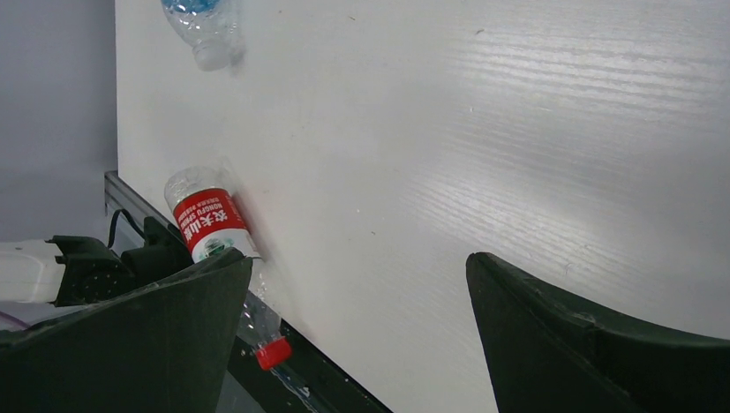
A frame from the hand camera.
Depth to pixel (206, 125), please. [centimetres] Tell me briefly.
From where the picture was taken, pixel (206, 125) is about 46 cm away.
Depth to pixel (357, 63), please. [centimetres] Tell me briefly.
From where the picture was taken, pixel (357, 63) is about 30 cm away.
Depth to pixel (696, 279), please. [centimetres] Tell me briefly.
From where the picture was taken, pixel (696, 279) is about 18 cm away.
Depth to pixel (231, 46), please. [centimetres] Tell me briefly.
From where the picture was taken, pixel (231, 46) is about 40 cm away.
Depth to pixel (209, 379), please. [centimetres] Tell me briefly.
From where the picture was taken, pixel (209, 379) is about 11 cm away.
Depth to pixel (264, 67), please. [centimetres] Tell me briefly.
From where the picture was taken, pixel (264, 67) is about 37 cm away.
